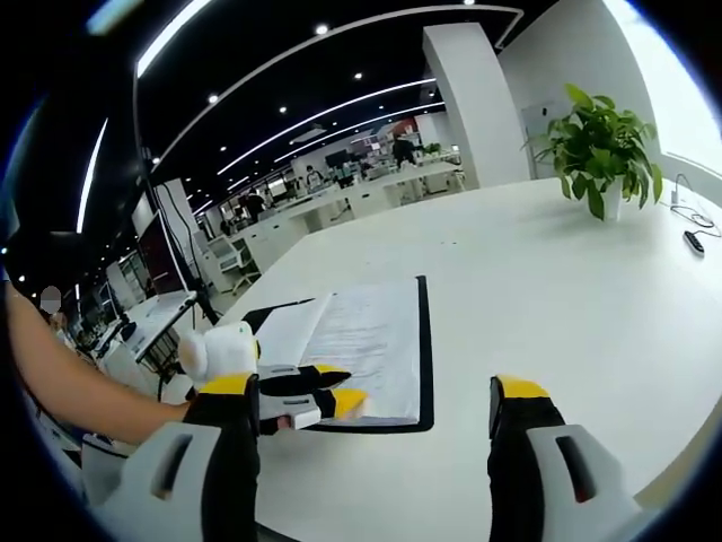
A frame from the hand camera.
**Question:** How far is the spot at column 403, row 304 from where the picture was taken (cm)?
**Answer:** about 40.6 cm

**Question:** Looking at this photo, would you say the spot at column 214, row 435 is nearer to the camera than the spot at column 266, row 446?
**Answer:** yes

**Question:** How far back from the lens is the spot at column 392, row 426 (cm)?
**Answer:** about 22.0 cm

